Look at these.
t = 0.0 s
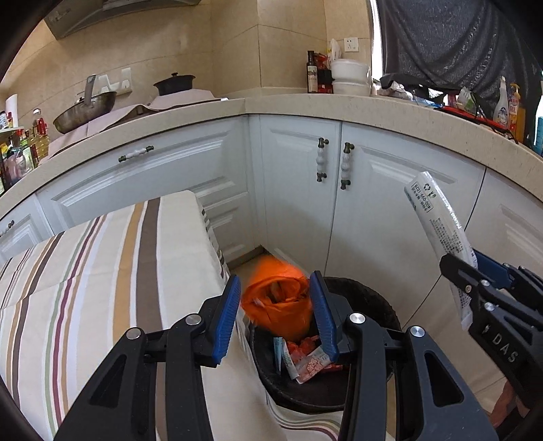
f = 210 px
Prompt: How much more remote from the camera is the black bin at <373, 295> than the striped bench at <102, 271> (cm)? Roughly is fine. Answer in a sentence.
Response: The black bin at <373, 295> is 16 centimetres farther back.

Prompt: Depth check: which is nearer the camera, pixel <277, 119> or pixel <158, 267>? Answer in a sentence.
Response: Pixel <158, 267> is closer.

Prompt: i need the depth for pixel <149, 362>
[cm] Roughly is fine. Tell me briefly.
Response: Close to 6 centimetres.

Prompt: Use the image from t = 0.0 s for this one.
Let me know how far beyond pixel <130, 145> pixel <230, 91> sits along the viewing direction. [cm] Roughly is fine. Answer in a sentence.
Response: Pixel <230, 91> is 42 centimetres farther back.

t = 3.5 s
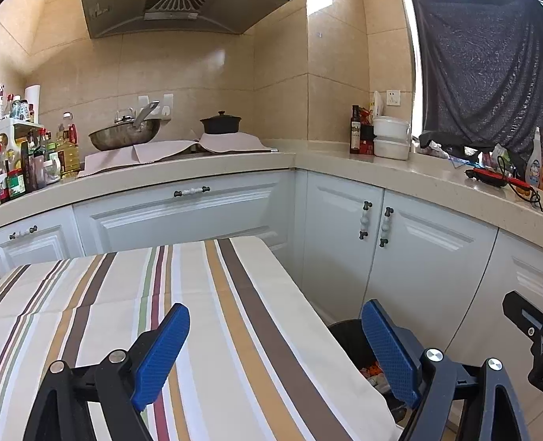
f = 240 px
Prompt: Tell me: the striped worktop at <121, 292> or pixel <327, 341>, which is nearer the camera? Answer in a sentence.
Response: That would be pixel <327, 341>.

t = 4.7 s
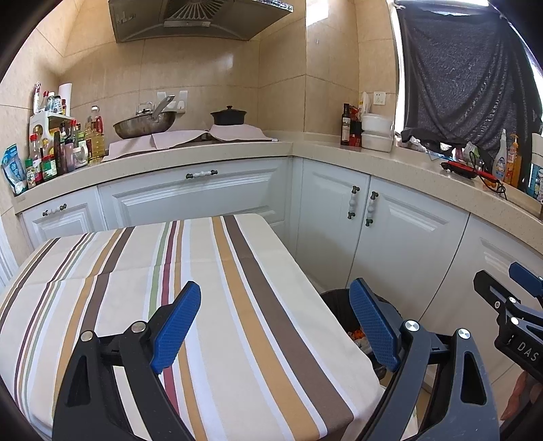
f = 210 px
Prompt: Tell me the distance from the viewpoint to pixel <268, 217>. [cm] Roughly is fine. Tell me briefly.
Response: Close to 96 centimetres.

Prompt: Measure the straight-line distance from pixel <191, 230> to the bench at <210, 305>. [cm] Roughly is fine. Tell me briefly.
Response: Best guess: 25 centimetres.

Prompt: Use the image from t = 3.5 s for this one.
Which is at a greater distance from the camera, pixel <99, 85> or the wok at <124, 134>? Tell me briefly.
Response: Pixel <99, 85>, I'd say.

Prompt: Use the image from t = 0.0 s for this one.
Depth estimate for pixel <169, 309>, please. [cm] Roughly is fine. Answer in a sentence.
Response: It's roughly 17 centimetres from the lens.

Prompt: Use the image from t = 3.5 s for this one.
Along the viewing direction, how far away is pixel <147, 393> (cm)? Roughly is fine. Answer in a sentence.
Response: The camera is 6 centimetres from pixel <147, 393>.

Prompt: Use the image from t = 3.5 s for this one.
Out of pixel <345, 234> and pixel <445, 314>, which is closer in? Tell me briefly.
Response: Going with pixel <445, 314>.

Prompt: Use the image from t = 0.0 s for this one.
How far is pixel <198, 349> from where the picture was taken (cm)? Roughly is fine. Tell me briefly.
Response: Approximately 7 centimetres.

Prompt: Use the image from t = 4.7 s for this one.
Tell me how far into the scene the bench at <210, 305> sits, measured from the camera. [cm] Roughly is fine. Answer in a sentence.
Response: That's 27 centimetres.

